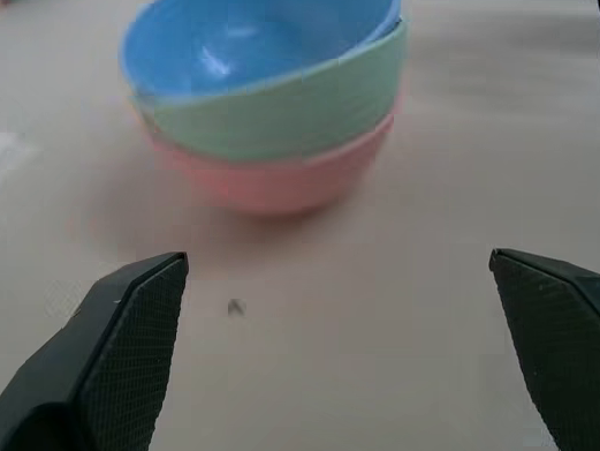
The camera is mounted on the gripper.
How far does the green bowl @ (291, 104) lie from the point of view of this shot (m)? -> Roughly 0.169 metres from the viewpoint.
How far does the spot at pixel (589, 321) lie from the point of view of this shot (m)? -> Roughly 0.068 metres from the viewpoint.
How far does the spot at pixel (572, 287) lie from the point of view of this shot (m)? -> Roughly 0.073 metres from the viewpoint.
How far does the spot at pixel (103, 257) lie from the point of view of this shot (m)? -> Roughly 0.235 metres from the viewpoint.
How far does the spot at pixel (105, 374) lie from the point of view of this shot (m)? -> Roughly 0.062 metres from the viewpoint.
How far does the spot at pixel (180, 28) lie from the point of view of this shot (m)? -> Roughly 0.251 metres from the viewpoint.
